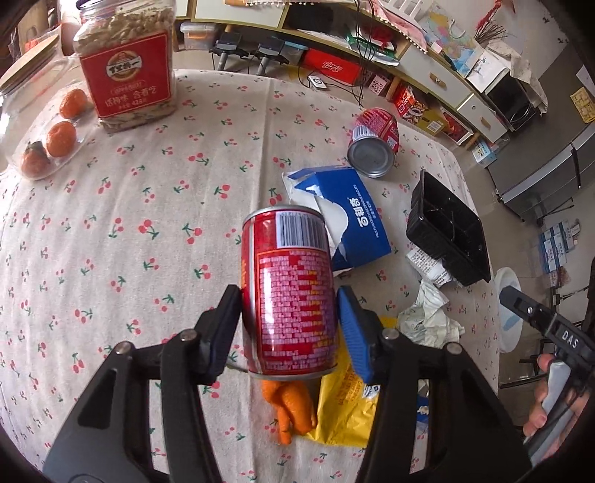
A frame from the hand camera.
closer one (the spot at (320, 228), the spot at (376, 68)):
The spot at (320, 228).
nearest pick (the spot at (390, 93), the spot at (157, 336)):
The spot at (157, 336).
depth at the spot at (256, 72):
767 millimetres.
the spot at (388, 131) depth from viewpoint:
239 millimetres.
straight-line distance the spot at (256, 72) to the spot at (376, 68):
621 millimetres.
